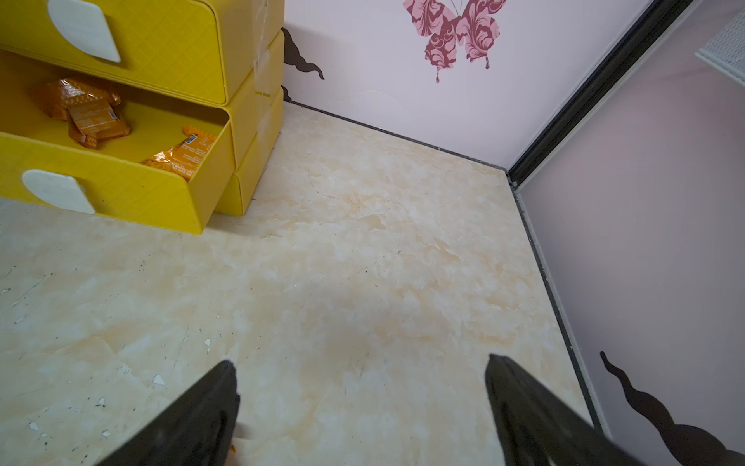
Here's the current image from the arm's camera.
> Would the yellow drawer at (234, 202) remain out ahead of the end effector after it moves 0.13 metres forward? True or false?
True.
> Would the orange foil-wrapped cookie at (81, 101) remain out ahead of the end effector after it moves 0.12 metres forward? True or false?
True.
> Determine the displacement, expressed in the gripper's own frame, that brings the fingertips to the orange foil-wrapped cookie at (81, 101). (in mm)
289 millimetres left; 74 millimetres up; 223 millimetres forward.
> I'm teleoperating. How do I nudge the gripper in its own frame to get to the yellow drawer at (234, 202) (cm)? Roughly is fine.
16 centimetres left; 4 centimetres down; 24 centimetres forward.
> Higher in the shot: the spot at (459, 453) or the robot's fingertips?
The robot's fingertips.
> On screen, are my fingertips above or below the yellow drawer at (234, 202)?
Below.
